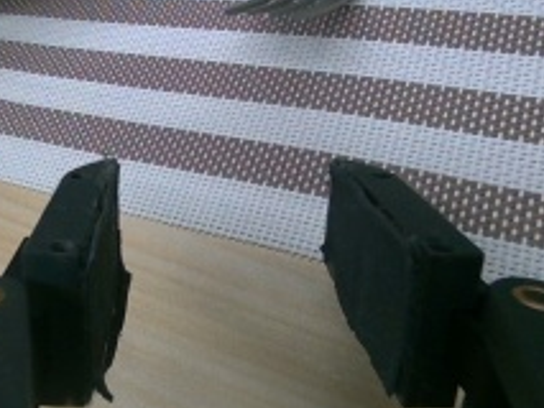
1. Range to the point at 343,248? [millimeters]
95 mm
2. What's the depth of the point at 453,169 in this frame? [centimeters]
12.8 cm
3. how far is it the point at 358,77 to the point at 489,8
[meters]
0.035 m
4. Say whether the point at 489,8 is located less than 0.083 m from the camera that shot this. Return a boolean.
false
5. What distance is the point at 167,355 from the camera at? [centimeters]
12.2 cm
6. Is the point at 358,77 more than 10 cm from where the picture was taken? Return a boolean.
true
